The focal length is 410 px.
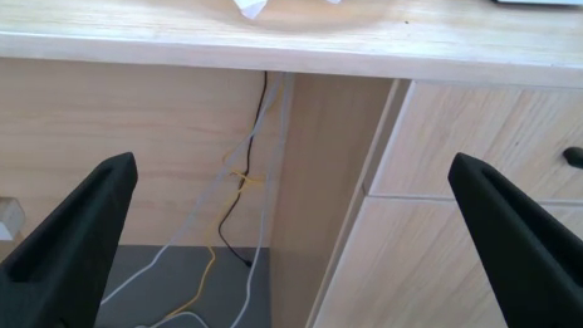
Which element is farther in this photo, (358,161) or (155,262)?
(155,262)

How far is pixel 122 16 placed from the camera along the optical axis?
1.038ft

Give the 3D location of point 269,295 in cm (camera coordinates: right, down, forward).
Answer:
(-6.5, 37.1, 114.7)

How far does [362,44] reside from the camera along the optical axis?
0.32 meters

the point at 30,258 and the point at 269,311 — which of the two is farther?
the point at 269,311

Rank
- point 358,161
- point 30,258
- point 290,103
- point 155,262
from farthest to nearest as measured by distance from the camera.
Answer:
point 155,262, point 290,103, point 358,161, point 30,258

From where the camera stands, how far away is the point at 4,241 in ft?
3.36

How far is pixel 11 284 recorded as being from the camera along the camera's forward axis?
2.92 inches

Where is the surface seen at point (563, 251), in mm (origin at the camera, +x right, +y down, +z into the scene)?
(62, 20, 98)

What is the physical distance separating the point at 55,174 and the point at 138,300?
399mm

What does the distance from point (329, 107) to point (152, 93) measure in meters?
0.45

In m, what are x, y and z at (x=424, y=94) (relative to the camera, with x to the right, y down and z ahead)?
(0.102, -0.053, 0.334)

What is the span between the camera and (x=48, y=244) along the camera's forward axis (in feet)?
0.29

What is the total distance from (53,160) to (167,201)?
0.29 m

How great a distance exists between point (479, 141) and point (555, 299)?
317mm

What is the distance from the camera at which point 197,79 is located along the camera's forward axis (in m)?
0.83

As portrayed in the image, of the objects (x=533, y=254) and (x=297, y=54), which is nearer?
(x=533, y=254)

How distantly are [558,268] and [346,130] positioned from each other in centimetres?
38.8

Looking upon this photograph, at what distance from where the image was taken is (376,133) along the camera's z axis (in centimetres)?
38.1

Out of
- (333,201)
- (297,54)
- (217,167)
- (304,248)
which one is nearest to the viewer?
(297,54)

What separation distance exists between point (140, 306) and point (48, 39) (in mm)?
958

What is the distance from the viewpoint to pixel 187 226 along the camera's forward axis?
1165 mm

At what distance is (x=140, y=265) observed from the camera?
1.15m
